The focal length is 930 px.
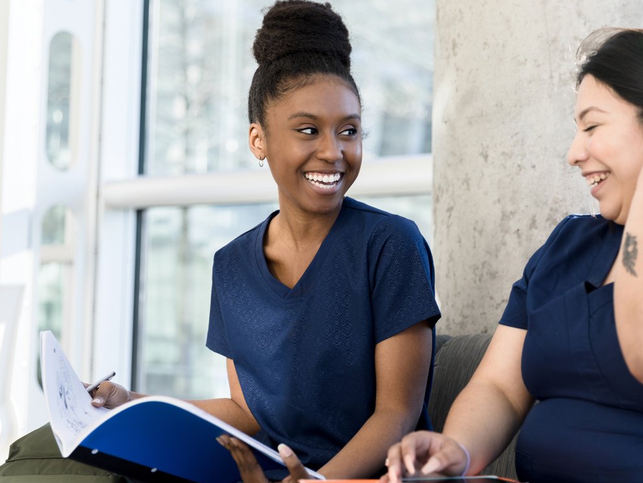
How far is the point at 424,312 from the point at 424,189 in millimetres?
1851

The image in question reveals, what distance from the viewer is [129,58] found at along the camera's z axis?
4.62 m

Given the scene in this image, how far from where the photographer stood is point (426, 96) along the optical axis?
3.59 m

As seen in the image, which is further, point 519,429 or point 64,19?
point 64,19

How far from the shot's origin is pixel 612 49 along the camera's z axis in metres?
1.38

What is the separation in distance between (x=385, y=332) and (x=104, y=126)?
3138 millimetres

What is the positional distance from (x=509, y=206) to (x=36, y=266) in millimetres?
2782

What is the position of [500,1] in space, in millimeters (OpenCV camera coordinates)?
(420, -563, 2180)

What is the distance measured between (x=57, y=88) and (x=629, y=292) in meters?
3.81

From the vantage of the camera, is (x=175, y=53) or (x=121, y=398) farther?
(x=175, y=53)

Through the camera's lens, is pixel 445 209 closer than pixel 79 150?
Yes

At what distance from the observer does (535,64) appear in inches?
83.2

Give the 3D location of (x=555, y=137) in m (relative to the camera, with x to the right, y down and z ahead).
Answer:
(0.52, -0.23, 2.07)

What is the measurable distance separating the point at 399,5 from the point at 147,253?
178 cm

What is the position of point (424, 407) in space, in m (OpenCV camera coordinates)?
(0.19, 0.31, 1.75)

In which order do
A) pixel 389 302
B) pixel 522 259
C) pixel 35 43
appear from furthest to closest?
pixel 35 43, pixel 522 259, pixel 389 302

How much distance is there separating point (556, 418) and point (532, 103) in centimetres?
97

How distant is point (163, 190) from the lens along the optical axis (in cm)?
429

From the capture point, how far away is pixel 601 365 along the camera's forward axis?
4.20ft

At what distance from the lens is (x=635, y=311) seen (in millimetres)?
1183

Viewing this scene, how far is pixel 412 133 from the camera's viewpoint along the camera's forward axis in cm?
365

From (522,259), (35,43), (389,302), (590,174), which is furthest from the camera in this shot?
(35,43)

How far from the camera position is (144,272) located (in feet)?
15.2
